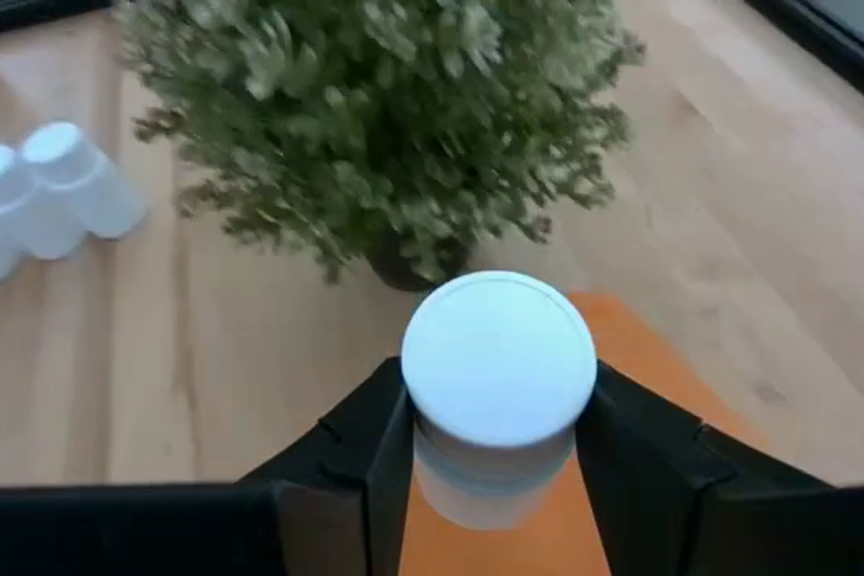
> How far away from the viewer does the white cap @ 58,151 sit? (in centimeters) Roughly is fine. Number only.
30
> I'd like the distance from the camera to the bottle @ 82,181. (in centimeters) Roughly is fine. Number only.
32
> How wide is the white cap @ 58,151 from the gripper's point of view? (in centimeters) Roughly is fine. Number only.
4
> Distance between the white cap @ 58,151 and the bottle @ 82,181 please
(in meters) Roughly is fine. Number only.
0.02
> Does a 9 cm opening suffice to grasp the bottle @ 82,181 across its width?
yes
